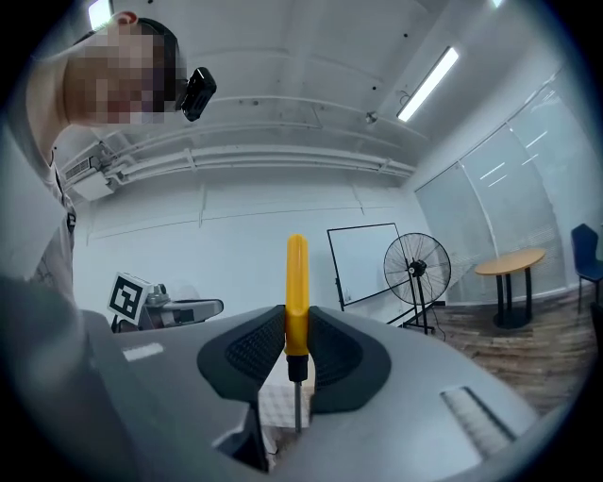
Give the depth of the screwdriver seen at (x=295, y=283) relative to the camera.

roughly 0.11 m

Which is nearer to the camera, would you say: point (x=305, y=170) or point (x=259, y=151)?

point (x=259, y=151)

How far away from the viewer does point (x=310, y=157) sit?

roughly 1.64 m

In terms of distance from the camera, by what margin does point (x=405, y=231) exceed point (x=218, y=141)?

roughly 0.35 m

